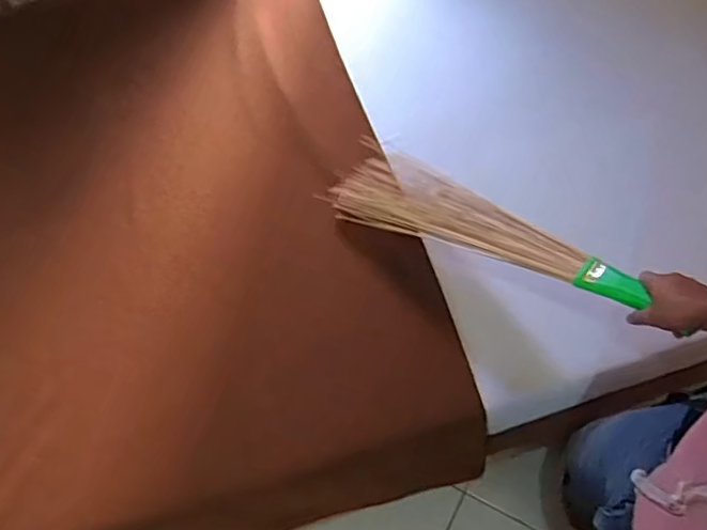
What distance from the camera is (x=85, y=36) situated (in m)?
1.388

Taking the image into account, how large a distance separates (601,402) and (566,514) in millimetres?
253

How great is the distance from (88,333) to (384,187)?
56.7 centimetres

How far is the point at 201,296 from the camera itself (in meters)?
1.017

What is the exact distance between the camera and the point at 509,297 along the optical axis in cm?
98.2

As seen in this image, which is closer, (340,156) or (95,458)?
(95,458)

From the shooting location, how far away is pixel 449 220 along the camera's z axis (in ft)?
3.033

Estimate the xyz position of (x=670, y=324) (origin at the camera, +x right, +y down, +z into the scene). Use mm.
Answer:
(367, 69, 682)

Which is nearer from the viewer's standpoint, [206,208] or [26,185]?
[206,208]

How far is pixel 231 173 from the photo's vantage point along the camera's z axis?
1.129 m

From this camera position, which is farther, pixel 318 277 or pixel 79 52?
pixel 79 52

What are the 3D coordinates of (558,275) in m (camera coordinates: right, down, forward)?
(0.278, 0.014, 0.805)

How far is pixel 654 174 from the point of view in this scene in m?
1.149

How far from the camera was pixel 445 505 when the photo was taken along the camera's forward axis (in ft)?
4.352

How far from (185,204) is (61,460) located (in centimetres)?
47.0

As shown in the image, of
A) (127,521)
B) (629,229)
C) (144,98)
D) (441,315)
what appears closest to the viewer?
(127,521)

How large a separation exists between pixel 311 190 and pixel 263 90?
31.5 centimetres

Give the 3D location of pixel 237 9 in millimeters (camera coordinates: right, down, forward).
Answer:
(-246, -549, 1323)

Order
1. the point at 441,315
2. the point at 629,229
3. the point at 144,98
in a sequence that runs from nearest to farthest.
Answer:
the point at 441,315
the point at 629,229
the point at 144,98

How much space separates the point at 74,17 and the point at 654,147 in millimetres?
1281

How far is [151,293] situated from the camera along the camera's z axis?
1048 millimetres

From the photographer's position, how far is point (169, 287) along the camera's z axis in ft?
3.402

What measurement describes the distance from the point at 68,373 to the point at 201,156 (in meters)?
0.460
